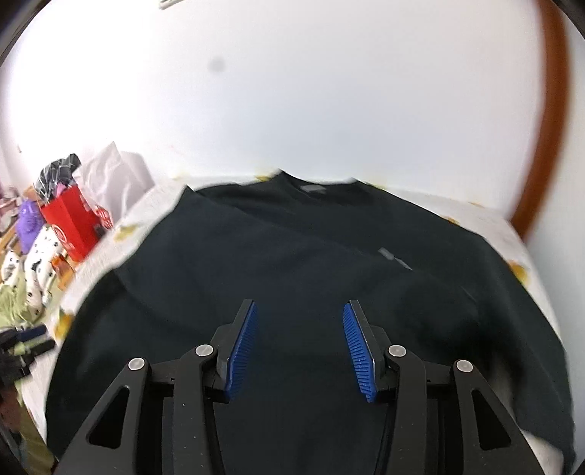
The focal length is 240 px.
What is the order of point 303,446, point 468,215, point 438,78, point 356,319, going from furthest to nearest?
point 468,215 → point 438,78 → point 303,446 → point 356,319

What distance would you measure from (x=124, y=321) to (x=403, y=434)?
1.109ft

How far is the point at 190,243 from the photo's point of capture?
1.154 ft

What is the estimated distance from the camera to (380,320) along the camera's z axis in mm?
239

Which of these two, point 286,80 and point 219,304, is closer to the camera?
point 219,304

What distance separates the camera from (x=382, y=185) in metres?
0.50

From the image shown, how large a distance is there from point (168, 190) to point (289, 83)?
0.38 m

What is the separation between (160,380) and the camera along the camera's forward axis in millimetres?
62

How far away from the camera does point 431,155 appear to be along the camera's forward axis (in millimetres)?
431

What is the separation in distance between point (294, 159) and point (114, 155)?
52.0cm

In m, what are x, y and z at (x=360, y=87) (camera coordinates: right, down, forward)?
(0.132, -0.301, 0.388)

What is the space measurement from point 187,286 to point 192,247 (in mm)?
73

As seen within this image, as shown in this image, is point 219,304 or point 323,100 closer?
point 219,304

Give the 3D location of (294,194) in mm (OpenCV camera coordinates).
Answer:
(4, -83, 449)

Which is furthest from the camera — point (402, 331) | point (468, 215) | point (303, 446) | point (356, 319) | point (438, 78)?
point (468, 215)

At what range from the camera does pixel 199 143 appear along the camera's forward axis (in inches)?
20.86

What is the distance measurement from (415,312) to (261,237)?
0.810 feet

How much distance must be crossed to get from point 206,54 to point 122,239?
1.445 feet

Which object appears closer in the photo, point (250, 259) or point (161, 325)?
point (161, 325)

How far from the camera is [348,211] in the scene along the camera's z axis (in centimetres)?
40.4

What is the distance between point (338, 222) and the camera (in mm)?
383

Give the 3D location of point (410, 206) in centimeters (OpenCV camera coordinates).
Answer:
(22.2, -6.1, 40.3)

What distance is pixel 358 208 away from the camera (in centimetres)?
40.8
